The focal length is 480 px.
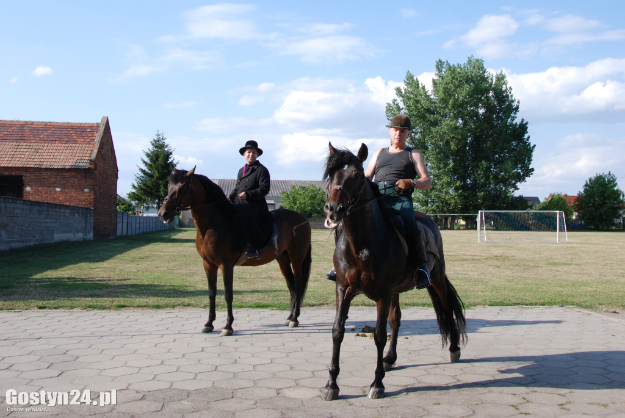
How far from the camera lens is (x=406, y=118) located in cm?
538

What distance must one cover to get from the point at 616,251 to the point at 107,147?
32.2 m

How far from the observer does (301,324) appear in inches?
293

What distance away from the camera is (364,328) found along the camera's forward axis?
6.89 m

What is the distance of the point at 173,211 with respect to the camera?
21.4 ft

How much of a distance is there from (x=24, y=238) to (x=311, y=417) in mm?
20639

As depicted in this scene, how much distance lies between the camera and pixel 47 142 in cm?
3106

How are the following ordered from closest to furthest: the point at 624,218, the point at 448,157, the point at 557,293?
the point at 557,293
the point at 448,157
the point at 624,218

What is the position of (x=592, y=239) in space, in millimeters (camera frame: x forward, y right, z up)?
(41844, 24402, -2655)

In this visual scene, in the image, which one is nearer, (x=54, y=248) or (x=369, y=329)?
(x=369, y=329)

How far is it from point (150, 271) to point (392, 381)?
1121 centimetres

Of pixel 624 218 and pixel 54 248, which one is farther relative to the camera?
pixel 624 218

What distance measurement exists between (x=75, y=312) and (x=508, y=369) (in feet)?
21.6

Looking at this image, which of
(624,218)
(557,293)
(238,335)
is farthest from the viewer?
(624,218)

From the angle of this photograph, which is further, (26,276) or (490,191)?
(490,191)

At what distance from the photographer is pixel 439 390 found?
4.55 m

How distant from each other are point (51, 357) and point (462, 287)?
9.34 meters

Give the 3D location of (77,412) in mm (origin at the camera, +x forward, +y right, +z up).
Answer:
(3801, -1855, -1606)

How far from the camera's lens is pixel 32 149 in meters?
30.3

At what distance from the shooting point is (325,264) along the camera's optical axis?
18.5 metres

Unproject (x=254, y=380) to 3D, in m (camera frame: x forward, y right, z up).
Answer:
(4.71, -0.57, -1.68)

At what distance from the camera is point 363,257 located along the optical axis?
14.9 feet

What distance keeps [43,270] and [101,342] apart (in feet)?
30.1
